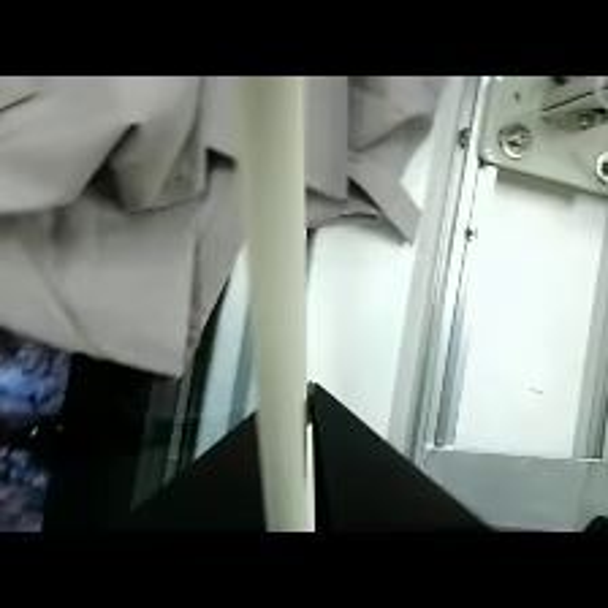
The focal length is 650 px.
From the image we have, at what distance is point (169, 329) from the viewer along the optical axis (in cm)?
30.1

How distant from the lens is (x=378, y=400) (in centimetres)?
35.6

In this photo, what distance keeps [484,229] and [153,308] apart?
0.191 metres

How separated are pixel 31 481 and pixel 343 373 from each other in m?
0.162

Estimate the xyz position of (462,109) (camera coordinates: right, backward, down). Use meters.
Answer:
(0.101, -0.368, -0.116)

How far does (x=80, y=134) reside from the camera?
0.266m

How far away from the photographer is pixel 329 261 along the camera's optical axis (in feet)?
1.134

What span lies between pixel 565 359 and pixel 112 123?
286 millimetres

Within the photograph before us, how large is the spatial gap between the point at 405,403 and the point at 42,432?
189mm

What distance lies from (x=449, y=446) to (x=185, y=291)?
0.170 meters

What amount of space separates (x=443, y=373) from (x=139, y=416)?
16.5cm

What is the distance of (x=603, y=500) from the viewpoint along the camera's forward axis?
38.7 cm

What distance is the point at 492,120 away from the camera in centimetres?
35.8

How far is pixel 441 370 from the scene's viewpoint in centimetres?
36.0

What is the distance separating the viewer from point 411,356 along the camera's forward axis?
36.2 cm

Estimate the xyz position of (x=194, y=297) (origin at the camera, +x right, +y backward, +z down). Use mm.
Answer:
(-43, -314, -8)

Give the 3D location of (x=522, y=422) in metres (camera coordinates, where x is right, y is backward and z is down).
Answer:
(0.139, -0.378, 0.062)

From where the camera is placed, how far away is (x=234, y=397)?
1.082 ft
